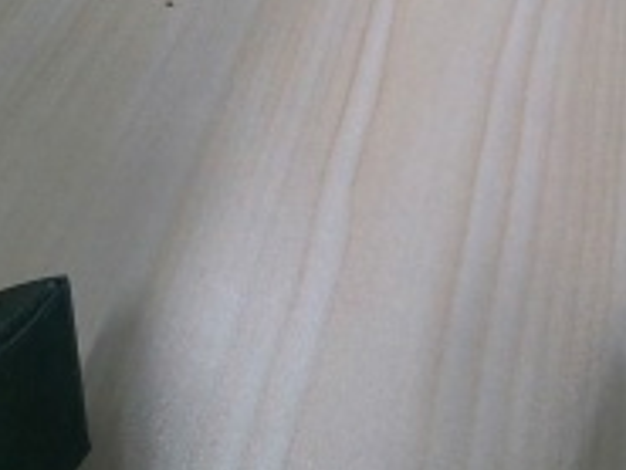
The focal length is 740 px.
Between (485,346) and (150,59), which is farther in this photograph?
(150,59)

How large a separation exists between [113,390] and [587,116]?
90mm

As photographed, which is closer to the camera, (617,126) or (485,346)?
(485,346)

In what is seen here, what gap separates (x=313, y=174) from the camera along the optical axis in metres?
0.122

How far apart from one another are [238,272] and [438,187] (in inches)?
1.40

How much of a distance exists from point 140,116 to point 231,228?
2.8 centimetres

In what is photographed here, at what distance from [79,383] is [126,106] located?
0.057 metres

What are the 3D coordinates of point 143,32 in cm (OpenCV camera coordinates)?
(-3.1, -3.7, 13.8)

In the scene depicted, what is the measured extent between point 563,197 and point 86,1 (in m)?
0.095

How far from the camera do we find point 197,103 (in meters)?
0.129

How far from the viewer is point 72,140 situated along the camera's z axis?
12.5cm

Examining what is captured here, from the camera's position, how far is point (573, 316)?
0.357 feet

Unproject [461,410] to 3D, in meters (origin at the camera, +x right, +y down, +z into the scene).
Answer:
(0.021, 0.025, 0.101)

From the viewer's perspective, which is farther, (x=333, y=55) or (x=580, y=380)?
(x=333, y=55)

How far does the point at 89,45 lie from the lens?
0.136 m

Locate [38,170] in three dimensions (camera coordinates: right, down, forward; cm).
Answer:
(-4.5, -1.0, 12.2)

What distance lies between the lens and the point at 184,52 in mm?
135

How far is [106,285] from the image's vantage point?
0.111 m

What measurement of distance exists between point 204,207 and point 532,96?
0.061 meters

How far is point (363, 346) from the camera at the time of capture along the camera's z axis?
0.348ft

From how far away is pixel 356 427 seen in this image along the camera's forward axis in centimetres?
10.0
